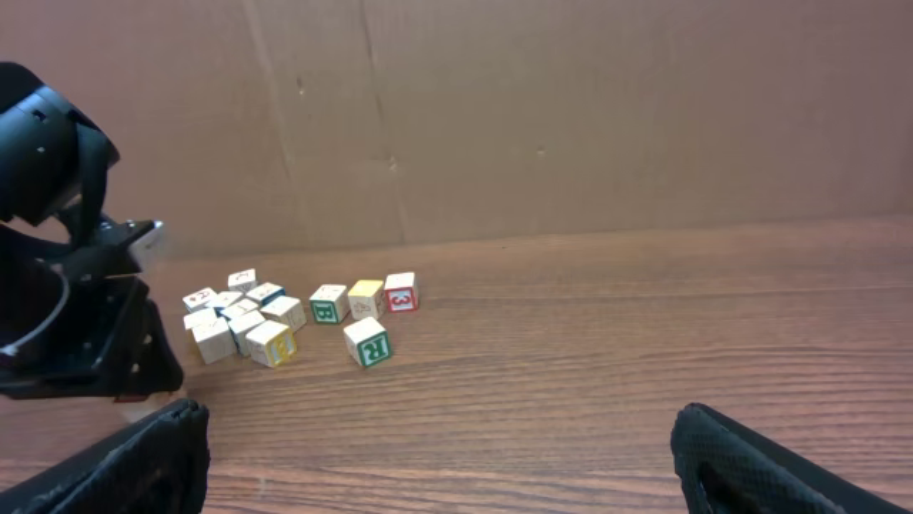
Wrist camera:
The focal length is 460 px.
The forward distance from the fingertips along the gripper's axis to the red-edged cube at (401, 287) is 0.35 m.
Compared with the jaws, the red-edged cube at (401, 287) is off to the left.
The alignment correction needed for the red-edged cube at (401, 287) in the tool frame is 0.06 m to the left and 0.16 m down.
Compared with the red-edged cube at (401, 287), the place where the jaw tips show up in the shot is lower.
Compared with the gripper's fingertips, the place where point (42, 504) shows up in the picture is lower.
